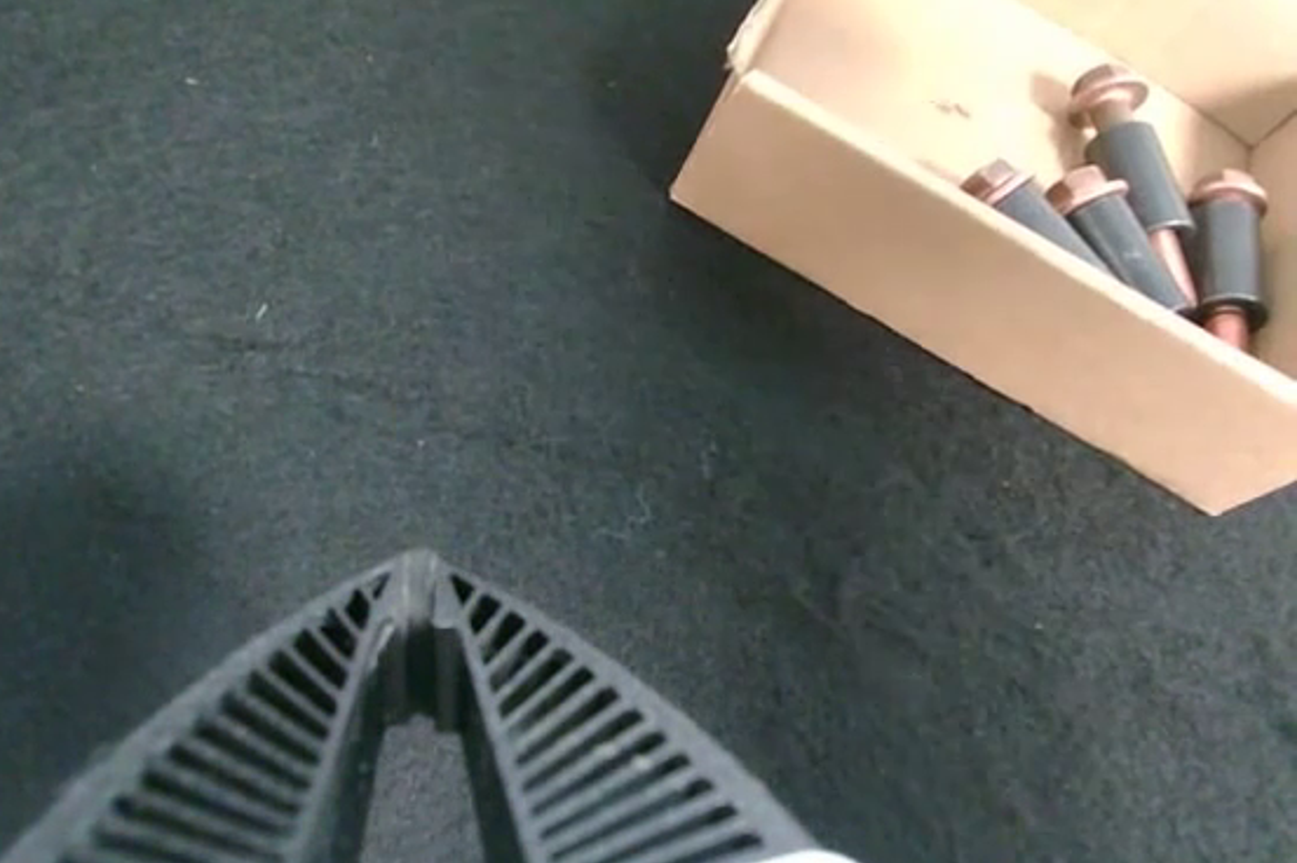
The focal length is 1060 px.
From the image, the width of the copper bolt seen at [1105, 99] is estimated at 1.9 cm.
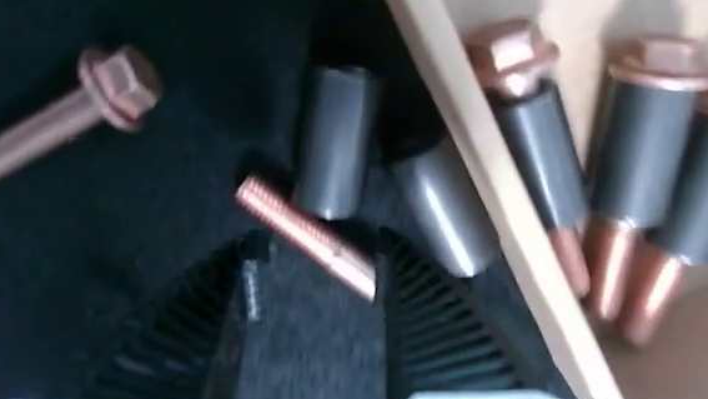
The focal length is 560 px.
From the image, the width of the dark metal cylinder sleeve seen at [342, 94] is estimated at 1.6 cm.
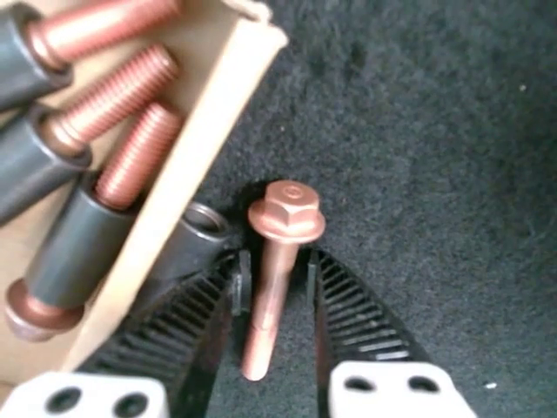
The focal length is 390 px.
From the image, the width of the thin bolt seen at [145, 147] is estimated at 1.1 cm.
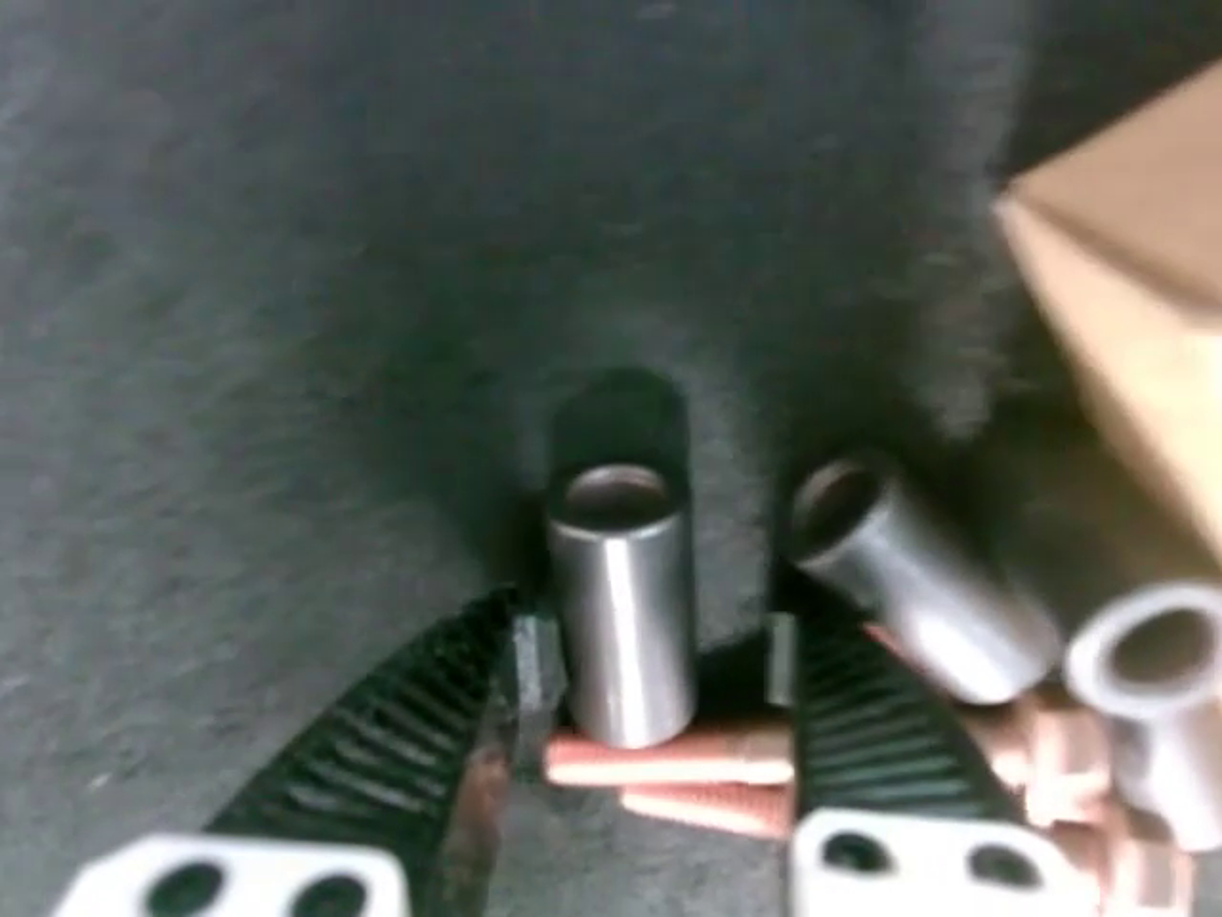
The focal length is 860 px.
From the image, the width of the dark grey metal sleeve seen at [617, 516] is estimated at 1.6 cm.
